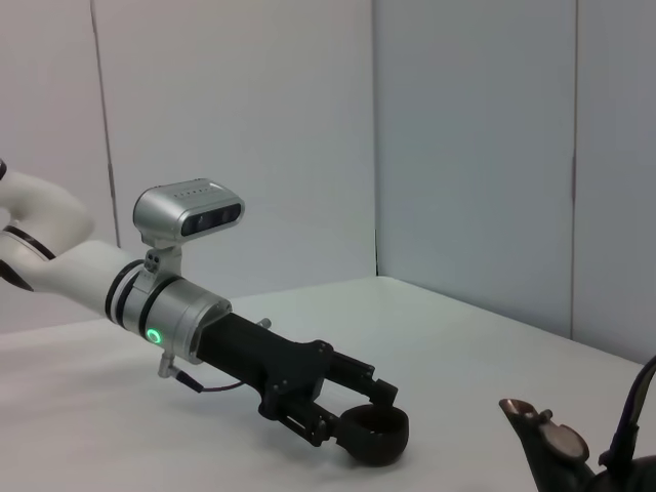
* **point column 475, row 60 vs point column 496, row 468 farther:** Point column 475, row 60
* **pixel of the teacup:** column 373, row 439
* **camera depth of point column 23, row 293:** 78 centimetres
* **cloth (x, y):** Not in view
